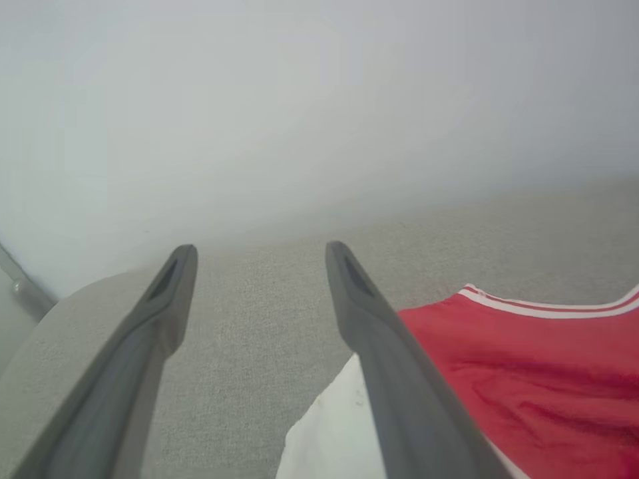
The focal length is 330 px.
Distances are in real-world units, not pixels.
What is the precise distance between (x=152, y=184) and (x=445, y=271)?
463 millimetres

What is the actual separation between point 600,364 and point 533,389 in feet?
0.139

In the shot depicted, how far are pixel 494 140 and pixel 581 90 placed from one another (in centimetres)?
14.4

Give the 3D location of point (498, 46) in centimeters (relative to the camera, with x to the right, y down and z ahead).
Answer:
(25.3, -27.5, 48.1)

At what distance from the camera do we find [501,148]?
58.0cm

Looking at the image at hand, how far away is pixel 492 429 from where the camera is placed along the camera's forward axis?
0.215 m

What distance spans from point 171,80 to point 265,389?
42.5 cm

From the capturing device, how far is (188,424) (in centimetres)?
23.2

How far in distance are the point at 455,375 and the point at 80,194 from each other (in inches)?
23.62

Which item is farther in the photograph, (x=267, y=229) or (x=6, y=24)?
(x=267, y=229)

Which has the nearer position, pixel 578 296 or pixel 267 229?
pixel 578 296

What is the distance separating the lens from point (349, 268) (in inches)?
3.67

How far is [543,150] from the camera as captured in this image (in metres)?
0.595

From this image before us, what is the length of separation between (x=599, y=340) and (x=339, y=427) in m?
0.186

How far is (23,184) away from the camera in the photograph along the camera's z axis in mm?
482

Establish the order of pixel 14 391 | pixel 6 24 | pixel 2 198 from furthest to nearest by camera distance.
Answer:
pixel 2 198
pixel 6 24
pixel 14 391

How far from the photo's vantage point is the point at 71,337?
0.319m

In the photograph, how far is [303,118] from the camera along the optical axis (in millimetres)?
498

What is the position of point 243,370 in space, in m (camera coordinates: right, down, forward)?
(-0.063, 0.108, 0.263)

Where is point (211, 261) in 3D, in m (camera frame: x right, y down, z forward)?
(-0.138, 0.028, 0.403)

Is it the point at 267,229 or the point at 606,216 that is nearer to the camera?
the point at 606,216

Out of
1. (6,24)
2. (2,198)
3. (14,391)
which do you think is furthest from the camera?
(2,198)

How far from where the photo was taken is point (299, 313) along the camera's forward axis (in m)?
0.308
